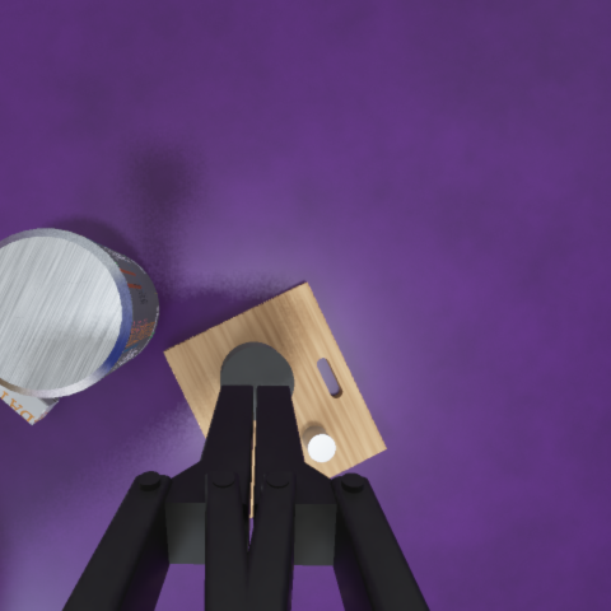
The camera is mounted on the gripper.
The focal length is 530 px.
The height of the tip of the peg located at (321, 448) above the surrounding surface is 23 mm.
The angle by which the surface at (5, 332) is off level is 0°.
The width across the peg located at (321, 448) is 16 mm.
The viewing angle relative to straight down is 9°.
